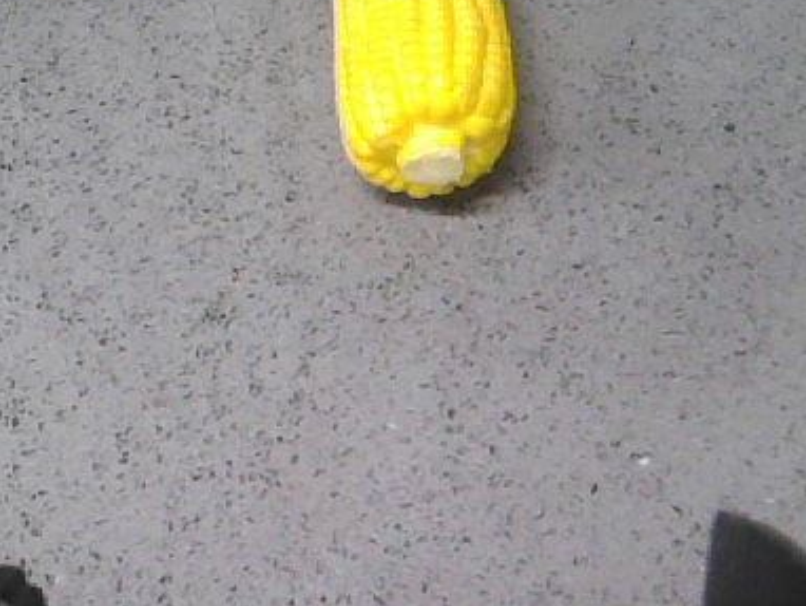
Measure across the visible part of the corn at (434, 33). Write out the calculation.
Physical size ≈ 5.2 cm
Endpoints: (334, 33), (509, 33)
Size in the image = 509 - 334 = 175 px
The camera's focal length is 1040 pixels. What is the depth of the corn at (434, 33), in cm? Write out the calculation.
Distance = focal length × physical size / size in the image = 1040 × 5.2 / 175 = 30.9 cm
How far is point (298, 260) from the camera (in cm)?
30.2
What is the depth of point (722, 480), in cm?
26.3
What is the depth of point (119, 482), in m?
0.267
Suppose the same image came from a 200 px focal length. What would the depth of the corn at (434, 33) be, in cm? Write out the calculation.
Distance = focal length × physical size / size in the image = 200 × 5.2 / 175 = 5.9 cm
